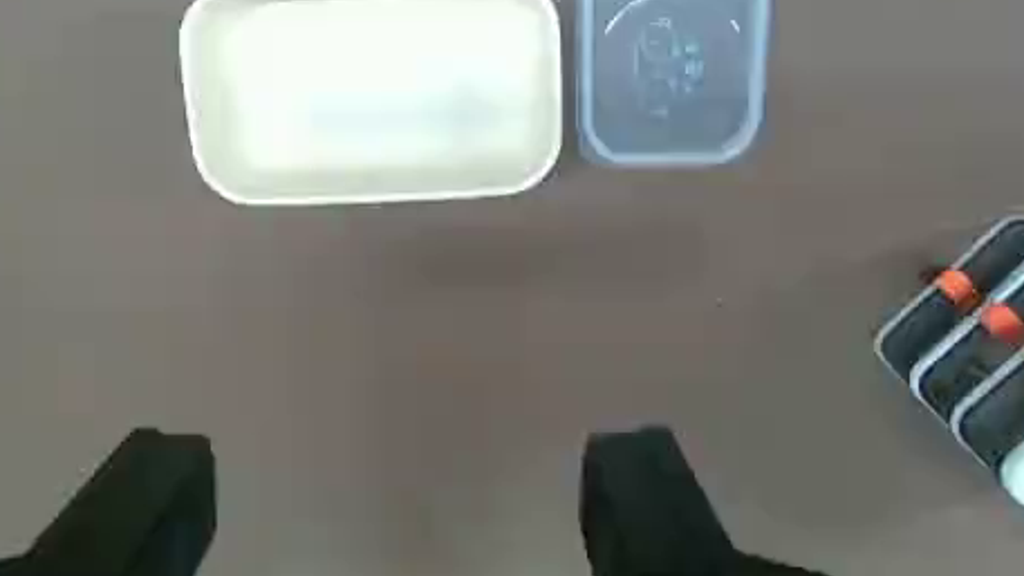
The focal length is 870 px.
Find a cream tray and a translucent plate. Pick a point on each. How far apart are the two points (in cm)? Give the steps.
Cream tray: pixel (373, 86), depth ≈ 50.3 cm
Translucent plate: pixel (677, 7), depth ≈ 53.0 cm
Offset across the image ≈ 19.0 cm
Depth offset = 53.0 - 50.3 = 2.7 cm
Distance = √(offset across the image² + depth offset²) = √(19.0² + 2.7²) = 19.2 cm
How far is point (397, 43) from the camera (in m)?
0.495
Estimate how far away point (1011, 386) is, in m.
0.468
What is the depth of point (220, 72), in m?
0.490
